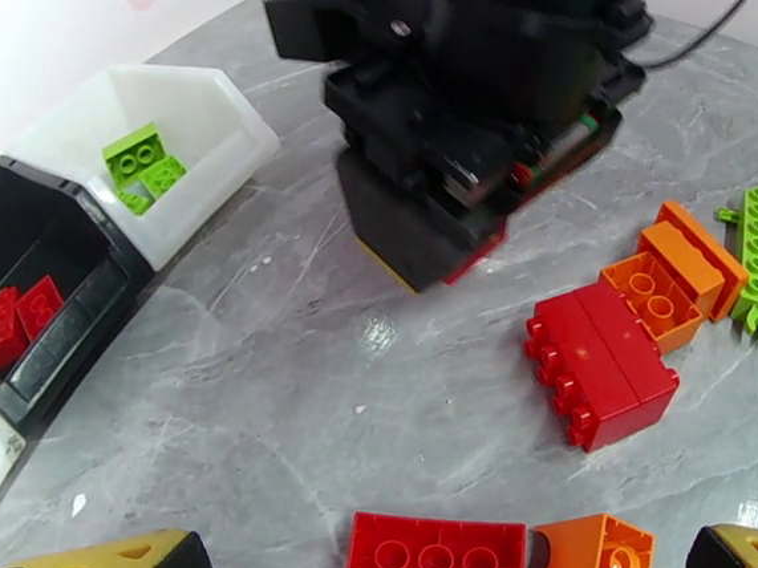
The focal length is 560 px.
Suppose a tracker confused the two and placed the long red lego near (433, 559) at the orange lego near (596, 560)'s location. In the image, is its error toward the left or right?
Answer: right
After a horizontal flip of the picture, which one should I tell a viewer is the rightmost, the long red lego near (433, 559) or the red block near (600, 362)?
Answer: the long red lego
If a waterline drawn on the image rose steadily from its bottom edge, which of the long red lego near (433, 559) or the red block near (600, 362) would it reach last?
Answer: the red block
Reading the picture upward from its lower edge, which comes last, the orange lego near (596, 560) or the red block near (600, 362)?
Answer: the red block
